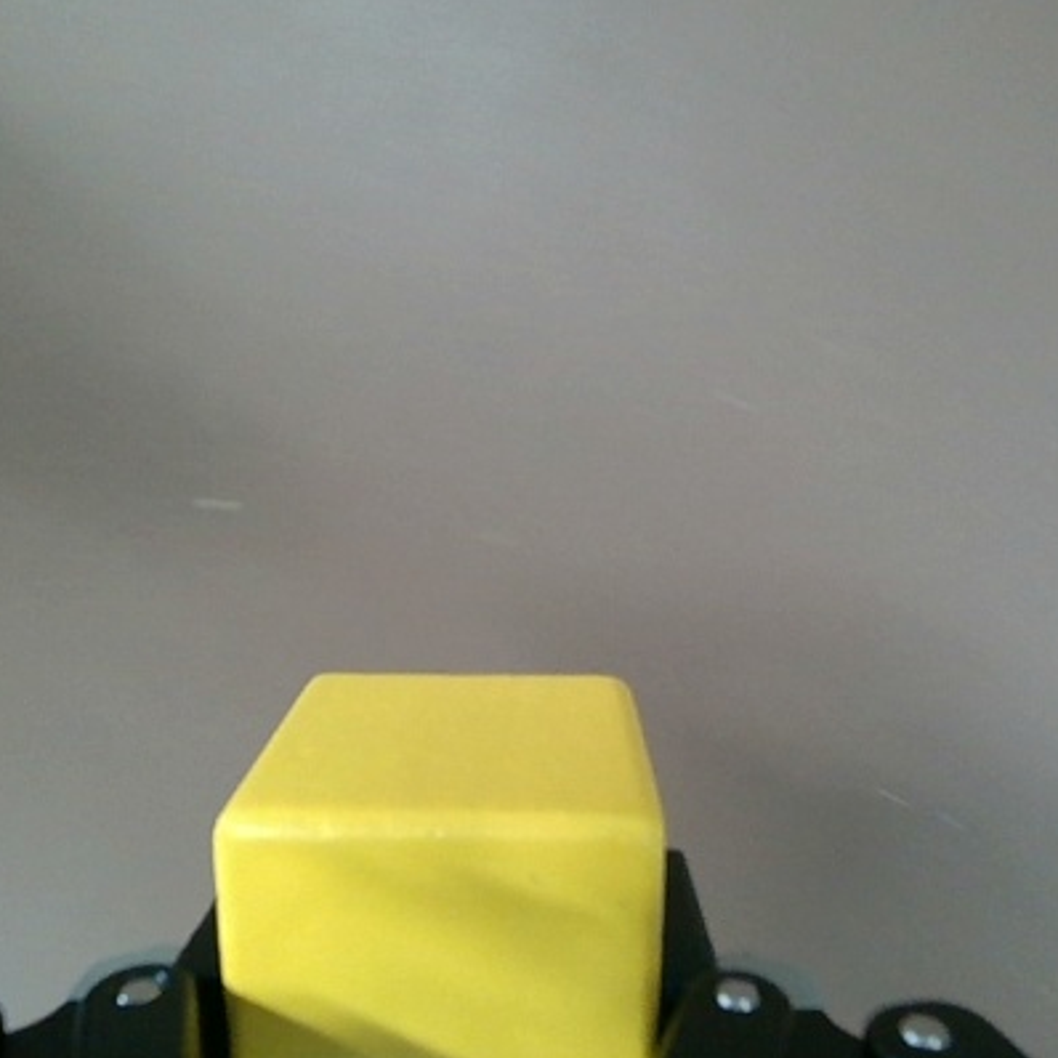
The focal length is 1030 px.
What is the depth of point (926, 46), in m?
0.32
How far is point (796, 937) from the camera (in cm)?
37.2
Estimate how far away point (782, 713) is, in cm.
36.0
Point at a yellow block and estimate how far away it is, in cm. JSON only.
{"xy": [442, 844], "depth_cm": 11.8}
